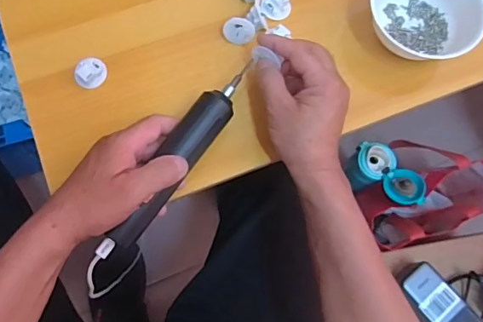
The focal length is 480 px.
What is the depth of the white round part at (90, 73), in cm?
49.5
